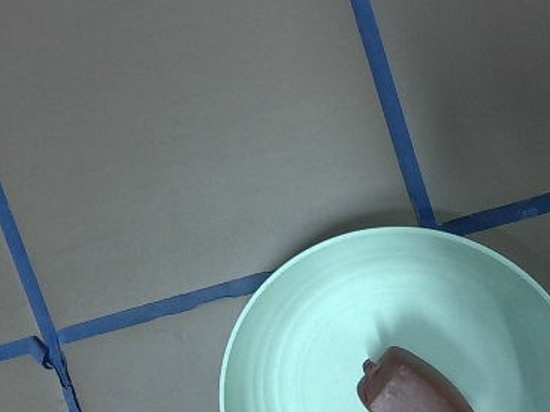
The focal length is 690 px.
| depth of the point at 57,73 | 0.414 m |
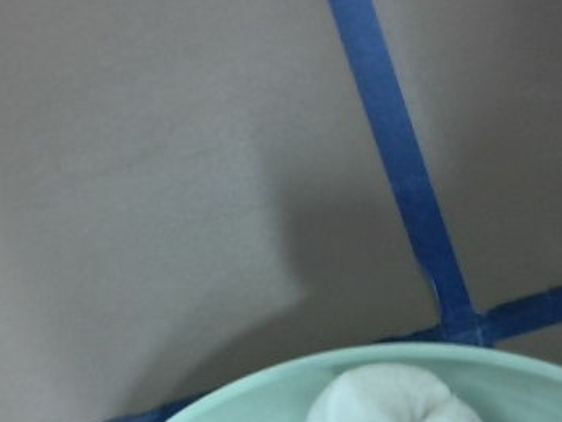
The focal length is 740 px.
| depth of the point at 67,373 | 0.210 m |
